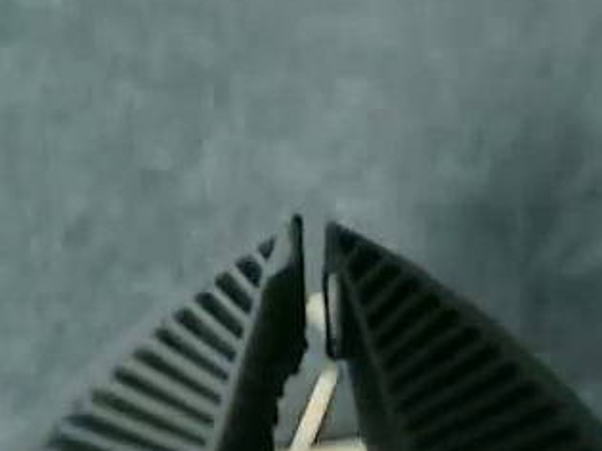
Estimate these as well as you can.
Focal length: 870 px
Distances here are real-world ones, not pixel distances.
As the crow flies, point <192, 241> to point <455, 216> is 7 cm.
Point <373, 190> and point <566, 92> sit about 6 cm from each other.
The distance between the camera and point <192, 241> comes out to 25 cm.
